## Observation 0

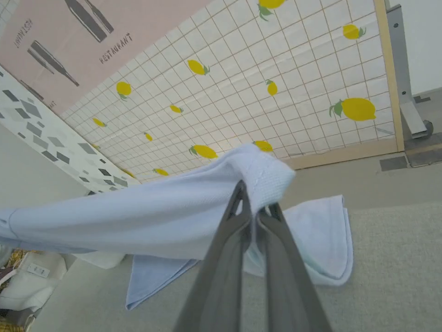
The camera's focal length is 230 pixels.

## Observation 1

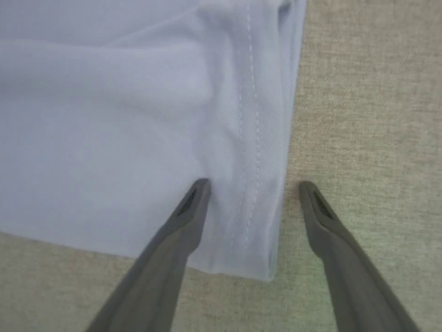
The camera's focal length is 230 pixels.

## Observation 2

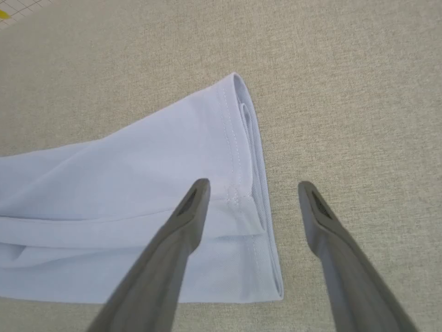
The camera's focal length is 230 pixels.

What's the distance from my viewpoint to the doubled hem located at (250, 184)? The camera is 17 cm from the doubled hem located at (250, 184).
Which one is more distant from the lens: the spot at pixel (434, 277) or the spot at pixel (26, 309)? The spot at pixel (26, 309) is farther.
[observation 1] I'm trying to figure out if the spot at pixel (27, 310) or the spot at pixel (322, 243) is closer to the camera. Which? The closer one is the spot at pixel (322, 243).
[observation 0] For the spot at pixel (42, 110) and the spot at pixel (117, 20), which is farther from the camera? The spot at pixel (42, 110) is further.
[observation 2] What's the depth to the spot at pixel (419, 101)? 15 cm from the camera.
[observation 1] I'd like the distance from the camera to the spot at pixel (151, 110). Somewhere near 11 cm.
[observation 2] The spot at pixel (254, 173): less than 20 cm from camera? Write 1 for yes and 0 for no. 1
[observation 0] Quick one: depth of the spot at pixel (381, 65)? It's about 50 cm away.
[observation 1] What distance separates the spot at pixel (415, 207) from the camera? It's 8 cm away.
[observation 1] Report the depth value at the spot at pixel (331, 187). Looks like 9 cm.
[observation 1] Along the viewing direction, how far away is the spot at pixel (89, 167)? It's about 12 cm away.
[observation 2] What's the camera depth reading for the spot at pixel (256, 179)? I'd estimate 17 cm.
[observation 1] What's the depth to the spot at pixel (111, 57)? Around 11 cm.
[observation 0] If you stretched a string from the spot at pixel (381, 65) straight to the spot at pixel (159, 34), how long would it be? approx 59 cm
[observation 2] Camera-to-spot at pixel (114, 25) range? 28 cm, roughly.
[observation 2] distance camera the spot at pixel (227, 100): That's 19 cm.
